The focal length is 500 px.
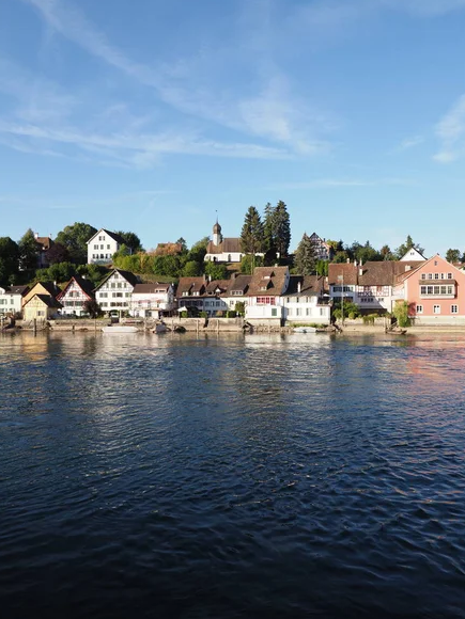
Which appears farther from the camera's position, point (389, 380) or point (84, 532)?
point (389, 380)

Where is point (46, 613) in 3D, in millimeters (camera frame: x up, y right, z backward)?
(-5727, -3498, -9316)

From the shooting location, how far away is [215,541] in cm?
1190

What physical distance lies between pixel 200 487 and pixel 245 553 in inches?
159

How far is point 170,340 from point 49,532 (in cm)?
6444

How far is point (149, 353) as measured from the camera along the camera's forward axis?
57.0 meters

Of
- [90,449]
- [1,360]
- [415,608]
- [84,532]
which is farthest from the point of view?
[1,360]

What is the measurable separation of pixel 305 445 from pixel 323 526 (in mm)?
6985

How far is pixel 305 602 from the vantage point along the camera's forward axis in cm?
959

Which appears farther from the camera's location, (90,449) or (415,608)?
(90,449)

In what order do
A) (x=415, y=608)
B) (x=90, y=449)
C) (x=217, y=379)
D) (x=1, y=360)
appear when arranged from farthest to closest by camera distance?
1. (x=1, y=360)
2. (x=217, y=379)
3. (x=90, y=449)
4. (x=415, y=608)

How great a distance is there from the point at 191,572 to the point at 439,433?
14.1 metres

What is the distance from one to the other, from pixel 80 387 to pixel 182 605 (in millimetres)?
25803

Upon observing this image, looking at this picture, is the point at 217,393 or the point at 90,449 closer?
the point at 90,449

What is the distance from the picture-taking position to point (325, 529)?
488 inches

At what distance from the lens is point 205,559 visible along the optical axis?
1111 cm

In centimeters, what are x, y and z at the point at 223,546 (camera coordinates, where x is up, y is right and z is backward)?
(-560, -20, -1163)

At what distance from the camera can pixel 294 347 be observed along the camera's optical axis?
205 feet

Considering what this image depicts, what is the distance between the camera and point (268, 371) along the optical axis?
1587 inches

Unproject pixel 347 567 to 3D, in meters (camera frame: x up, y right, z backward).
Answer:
(-5.61, 2.50, -10.74)

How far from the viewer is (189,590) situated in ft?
32.7

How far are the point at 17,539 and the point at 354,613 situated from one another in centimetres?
806

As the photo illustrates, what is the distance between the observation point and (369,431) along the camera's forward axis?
21.4 m
